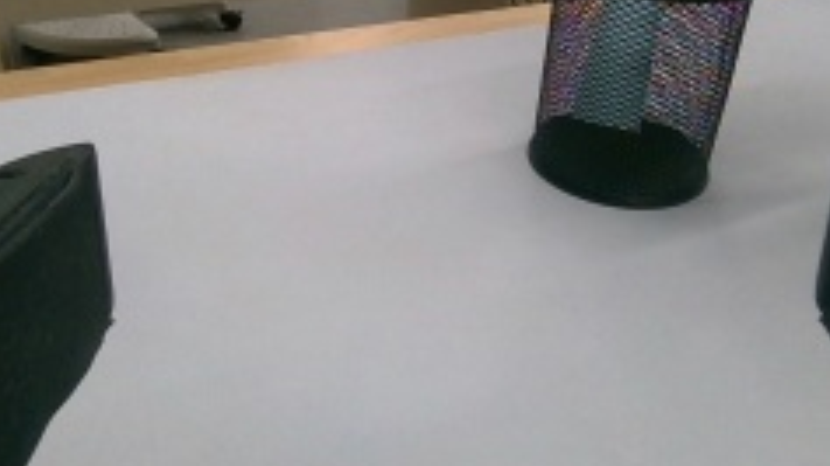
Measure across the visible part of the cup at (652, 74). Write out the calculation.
True size ~ 7.4 cm
Edge pixels: (544, 65), (729, 81)
Size in pixels = sqrt((729 - 544)**2 + (81 - 65)**2) = 186 px
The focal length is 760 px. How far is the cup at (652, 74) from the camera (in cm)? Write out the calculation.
Distance = focal length * true size / size in pixels = 760 * 7.4 / 186 = 30.2 cm
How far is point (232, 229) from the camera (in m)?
0.30
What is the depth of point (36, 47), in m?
1.90
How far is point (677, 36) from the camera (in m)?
0.29
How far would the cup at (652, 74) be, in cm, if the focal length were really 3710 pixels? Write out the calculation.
Distance = focal length * true size / size in pixels = 3710 * 7.4 / 186 = 147.6 cm
